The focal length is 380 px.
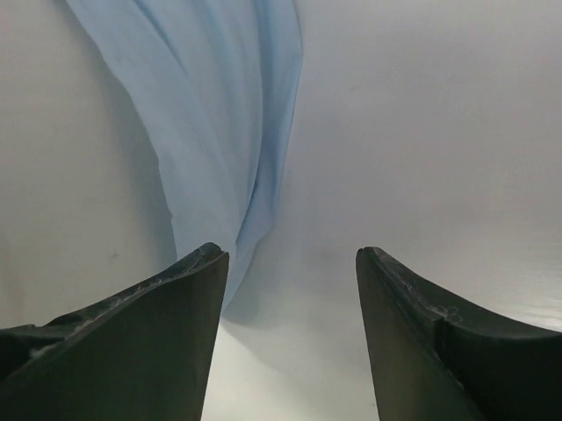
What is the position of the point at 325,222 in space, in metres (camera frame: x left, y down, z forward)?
(-0.037, 0.010, 0.310)

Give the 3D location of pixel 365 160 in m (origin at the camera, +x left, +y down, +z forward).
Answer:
(-0.063, -0.037, 0.277)

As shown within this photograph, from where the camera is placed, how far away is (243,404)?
0.41 m

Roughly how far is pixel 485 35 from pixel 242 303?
0.32 meters

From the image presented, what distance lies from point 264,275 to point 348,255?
11.2 cm

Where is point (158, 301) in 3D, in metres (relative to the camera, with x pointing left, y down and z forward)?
(0.029, 0.022, 0.091)

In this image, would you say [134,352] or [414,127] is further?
[414,127]

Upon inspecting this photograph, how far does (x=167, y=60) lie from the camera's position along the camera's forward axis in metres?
0.29

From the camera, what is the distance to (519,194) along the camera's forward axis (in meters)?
0.20

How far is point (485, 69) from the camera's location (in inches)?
8.29

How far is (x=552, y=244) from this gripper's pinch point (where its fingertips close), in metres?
0.14

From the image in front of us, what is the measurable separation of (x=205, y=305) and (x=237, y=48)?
9.34 inches

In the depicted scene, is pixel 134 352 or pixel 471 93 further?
pixel 471 93

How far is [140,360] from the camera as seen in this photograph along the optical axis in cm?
7.3

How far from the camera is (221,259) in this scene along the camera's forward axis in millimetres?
146

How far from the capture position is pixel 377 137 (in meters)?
0.27

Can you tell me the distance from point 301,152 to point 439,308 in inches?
10.03

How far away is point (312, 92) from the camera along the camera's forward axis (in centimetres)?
31.7

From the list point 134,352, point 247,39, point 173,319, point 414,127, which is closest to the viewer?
point 134,352

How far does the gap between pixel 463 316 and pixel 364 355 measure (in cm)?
22.1

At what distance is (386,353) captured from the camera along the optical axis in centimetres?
10.5

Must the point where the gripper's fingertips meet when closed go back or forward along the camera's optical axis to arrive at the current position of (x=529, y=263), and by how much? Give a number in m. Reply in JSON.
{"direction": "forward", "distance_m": 0.045}

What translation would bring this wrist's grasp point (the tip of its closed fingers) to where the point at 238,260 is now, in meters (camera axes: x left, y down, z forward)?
(0.046, 0.032, 0.232)

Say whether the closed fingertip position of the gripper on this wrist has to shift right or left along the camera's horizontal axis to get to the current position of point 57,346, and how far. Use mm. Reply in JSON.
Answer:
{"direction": "left", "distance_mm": 33}

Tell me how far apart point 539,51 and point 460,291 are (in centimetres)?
13.9

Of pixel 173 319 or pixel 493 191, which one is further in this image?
pixel 493 191

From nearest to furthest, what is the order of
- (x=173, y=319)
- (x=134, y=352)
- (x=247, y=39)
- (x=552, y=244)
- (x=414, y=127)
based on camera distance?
(x=134, y=352)
(x=173, y=319)
(x=552, y=244)
(x=414, y=127)
(x=247, y=39)
